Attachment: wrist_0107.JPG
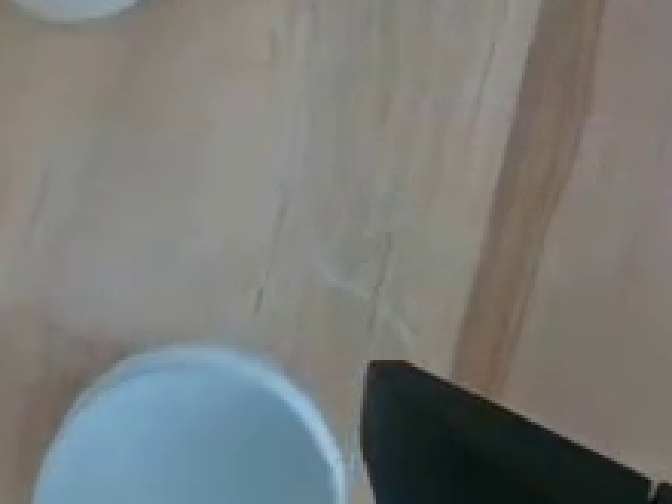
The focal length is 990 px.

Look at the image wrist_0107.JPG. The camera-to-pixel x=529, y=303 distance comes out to 18.9 centimeters.
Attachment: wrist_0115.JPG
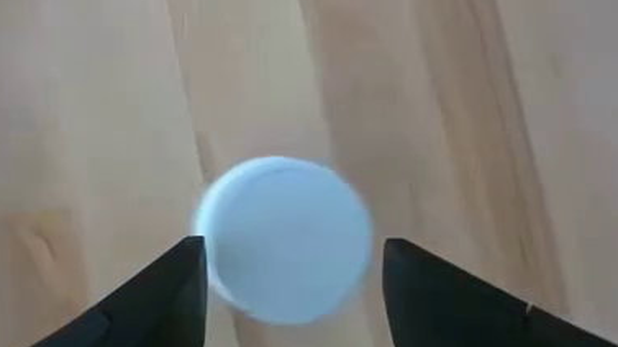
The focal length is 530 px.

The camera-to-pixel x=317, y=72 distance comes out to 19.0 centimeters.
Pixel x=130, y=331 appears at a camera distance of 6.5 centimeters.
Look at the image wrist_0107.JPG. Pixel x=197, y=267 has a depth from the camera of 18.4 centimeters.
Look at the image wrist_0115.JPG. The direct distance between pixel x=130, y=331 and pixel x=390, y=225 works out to 13.9 centimeters.
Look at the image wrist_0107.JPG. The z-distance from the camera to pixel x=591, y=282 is 19.0 centimeters.
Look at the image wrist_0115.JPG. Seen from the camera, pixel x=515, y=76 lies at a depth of 21.1 centimeters.
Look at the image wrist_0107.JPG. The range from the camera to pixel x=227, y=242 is 18.5 centimeters.
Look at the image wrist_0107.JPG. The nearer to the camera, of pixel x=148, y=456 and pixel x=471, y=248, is pixel x=148, y=456.
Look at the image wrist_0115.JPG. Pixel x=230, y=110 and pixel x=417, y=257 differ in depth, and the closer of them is pixel x=417, y=257.
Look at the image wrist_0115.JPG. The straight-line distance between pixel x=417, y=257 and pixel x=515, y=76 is 13.8 centimeters.
